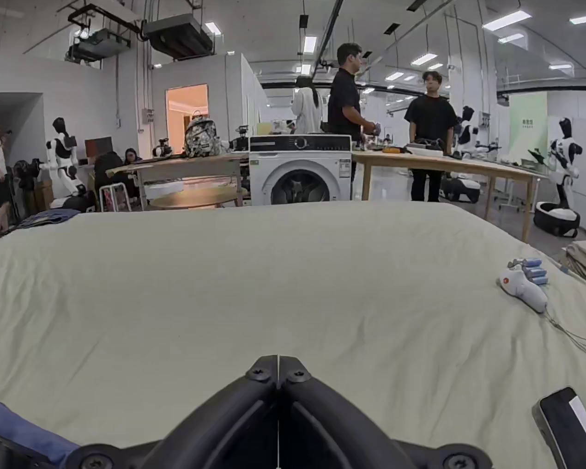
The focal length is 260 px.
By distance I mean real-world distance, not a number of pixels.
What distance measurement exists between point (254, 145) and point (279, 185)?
274 millimetres

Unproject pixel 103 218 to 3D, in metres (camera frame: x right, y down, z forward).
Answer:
(-0.786, -0.074, 0.905)

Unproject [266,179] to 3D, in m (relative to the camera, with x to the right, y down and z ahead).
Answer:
(-0.154, -0.318, 1.502)

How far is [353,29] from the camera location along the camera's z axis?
272.41 inches

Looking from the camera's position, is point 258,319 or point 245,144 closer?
point 258,319

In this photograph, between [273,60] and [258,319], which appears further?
[273,60]

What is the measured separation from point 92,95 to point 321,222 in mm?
6389

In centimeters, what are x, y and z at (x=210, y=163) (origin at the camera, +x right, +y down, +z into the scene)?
(-51.8, -45.3, 156.7)

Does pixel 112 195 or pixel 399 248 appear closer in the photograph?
pixel 399 248

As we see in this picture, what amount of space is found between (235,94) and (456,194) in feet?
17.211

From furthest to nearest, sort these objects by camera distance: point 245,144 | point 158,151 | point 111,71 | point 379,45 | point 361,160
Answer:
point 379,45
point 111,71
point 158,151
point 245,144
point 361,160

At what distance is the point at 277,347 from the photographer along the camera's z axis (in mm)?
327

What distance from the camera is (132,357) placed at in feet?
0.935

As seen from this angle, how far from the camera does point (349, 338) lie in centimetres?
33.9

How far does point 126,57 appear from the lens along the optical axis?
4433mm

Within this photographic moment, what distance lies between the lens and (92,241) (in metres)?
0.657

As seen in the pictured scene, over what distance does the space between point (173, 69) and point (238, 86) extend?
5.869ft

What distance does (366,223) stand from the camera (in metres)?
0.794

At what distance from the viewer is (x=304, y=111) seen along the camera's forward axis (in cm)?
296.3

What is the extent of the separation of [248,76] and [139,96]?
9.516ft

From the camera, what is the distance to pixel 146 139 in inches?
216.57

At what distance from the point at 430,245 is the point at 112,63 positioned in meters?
7.250

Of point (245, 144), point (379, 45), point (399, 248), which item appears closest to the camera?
point (399, 248)
